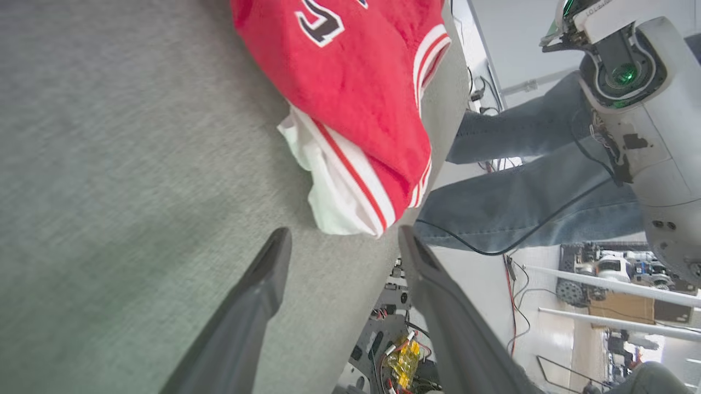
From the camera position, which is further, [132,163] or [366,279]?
[366,279]

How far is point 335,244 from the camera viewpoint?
0.181 m

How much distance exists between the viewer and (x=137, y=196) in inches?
4.02

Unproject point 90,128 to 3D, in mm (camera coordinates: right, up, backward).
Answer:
(-91, 22, -91)

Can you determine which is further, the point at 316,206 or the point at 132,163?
the point at 316,206

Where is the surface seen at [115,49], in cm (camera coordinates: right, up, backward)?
(-8.7, 5.2, -9.6)

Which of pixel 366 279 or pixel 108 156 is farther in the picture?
pixel 366 279

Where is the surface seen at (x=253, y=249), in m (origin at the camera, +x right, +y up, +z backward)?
(-0.049, -0.031, -0.138)

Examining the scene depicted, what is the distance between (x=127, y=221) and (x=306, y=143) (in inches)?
3.42

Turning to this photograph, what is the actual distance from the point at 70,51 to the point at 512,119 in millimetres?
877

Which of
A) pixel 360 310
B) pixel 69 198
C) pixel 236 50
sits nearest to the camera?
pixel 69 198

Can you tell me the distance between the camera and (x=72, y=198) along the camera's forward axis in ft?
0.291

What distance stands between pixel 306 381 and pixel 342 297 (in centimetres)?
5.6

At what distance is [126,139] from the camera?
0.325 feet

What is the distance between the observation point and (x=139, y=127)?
0.334 feet

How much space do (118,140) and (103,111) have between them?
11mm

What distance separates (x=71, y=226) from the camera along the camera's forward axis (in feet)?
0.291

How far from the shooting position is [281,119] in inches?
5.75

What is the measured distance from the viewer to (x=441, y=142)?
315 mm

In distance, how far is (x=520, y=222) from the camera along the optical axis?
540 mm

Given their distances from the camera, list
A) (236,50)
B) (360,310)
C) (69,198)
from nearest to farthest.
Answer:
(69,198)
(236,50)
(360,310)

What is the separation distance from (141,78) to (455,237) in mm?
636

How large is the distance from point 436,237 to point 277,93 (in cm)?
59.2
